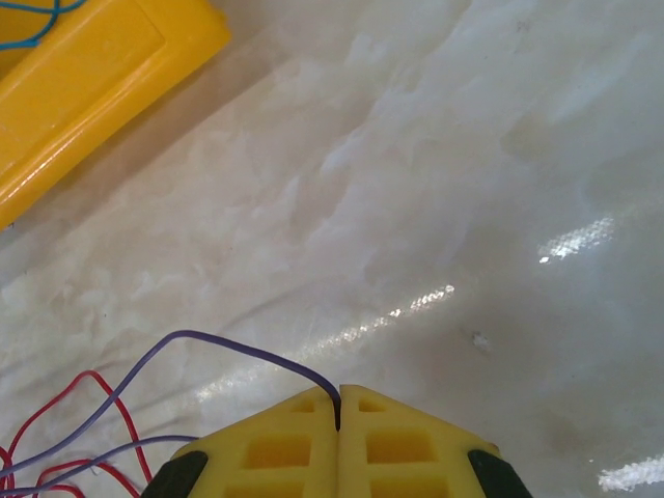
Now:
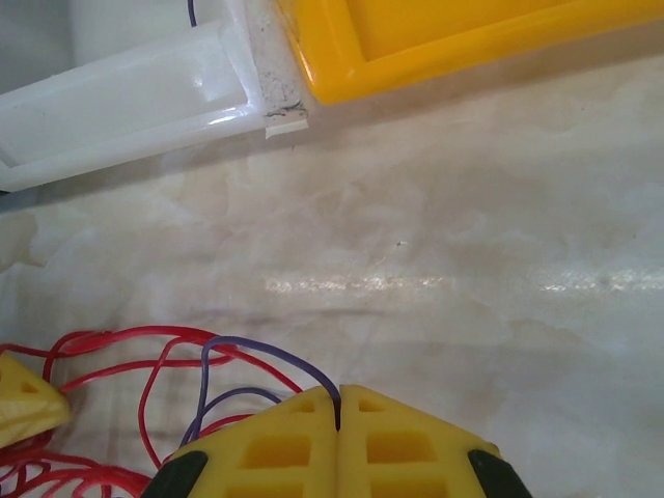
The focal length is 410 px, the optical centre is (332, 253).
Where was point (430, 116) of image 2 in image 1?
[95, 215]
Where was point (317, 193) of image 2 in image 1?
[48, 299]
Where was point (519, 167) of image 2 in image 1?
[154, 228]
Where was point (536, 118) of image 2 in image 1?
[153, 190]
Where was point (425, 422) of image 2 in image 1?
on the gripper
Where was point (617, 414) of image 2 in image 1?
[269, 385]
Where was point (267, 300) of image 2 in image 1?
[41, 396]
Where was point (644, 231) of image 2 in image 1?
[236, 242]
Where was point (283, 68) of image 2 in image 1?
out of view
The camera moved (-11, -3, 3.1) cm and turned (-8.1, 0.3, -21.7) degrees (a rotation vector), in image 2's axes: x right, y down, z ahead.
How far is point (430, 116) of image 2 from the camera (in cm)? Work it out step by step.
Match in image 1: (95, 215)
Lens distortion: small
Without the rotation = (95, 215) rotated by (8.1, -0.3, 21.7) degrees = (126, 66)
Shift in x = 126 − 430 = -304 px
Pixels from centre = 126 − 332 = -206 px
Depth = (focal length × move right − pixels from centre × move ahead) ÷ shift = (410 × (-11) − (-206) × 3.1) ÷ (-304) = (-4510 − (-638.6)) ÷ (-304) = -3871.4 ÷ (-304) = 12.7 cm
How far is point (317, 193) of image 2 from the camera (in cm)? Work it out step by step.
Match in image 1: (48, 299)
Lens distortion: small
Without the rotation = (48, 299) rotated by (8.1, -0.3, 21.7) degrees = (55, 132)
Shift in x = 55 − 317 = -262 px
Pixels from centre = 55 − 332 = -277 px
Depth = (focal length × move right − pixels from centre × move ahead) ÷ shift = (410 × (-11) − (-277) × 3.1) ÷ (-262) = (-4510 − (-858.7)) ÷ (-262) = -3651.3 ÷ (-262) = 13.9 cm
